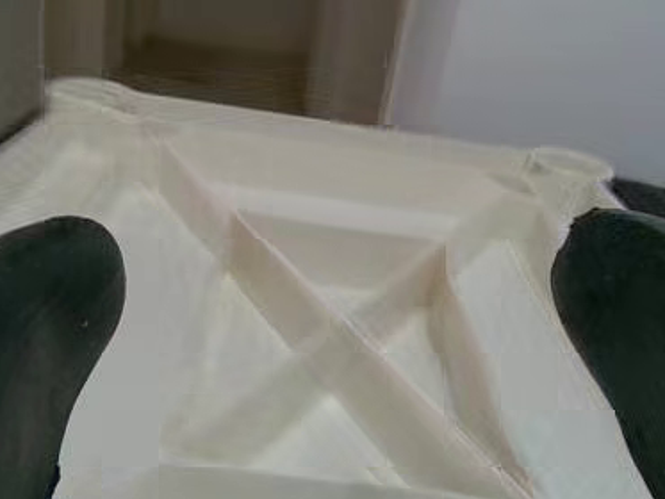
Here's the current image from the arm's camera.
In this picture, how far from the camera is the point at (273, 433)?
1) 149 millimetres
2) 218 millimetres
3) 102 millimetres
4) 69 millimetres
2
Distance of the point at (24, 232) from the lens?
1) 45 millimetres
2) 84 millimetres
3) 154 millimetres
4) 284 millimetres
2
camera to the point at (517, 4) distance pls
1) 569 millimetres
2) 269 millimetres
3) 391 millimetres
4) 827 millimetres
1
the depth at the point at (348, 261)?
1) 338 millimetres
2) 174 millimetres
1
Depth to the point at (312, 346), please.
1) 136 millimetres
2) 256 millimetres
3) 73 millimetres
2
